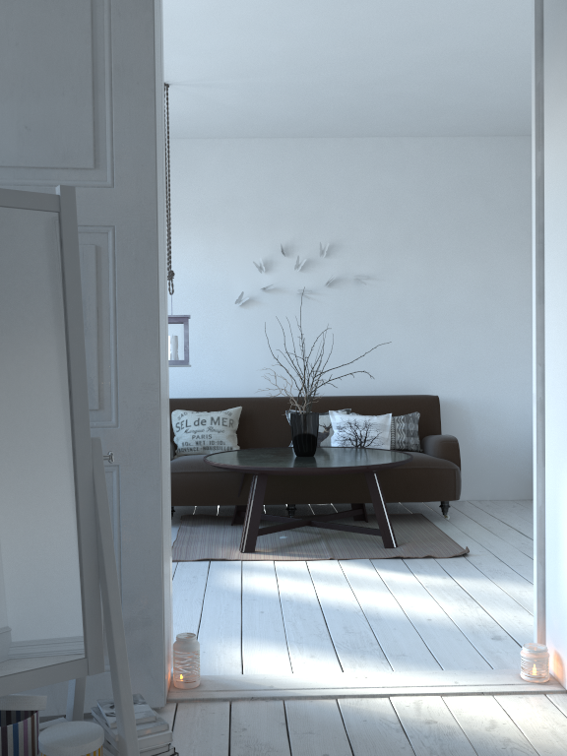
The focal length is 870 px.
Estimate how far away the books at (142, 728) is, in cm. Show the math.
Endpoints: (93, 719), (169, 727)
Real size: about 18.4 cm
Size in the image = sqrt((169 - 93)^2 + (727 - 719)^2) = 76 px
Depth = focal length * real size / size in the image = 870 * 18.4 / 76 = 210.6 cm
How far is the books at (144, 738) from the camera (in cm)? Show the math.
Endpoints: (104, 744), (172, 732)
Real size: about 16.6 cm
Size in the image = sqrt((172 - 104)^2 + (744 - 732)^2) = 69 px
Depth = focal length * real size / size in the image = 870 * 16.6 / 69 = 209.3 cm
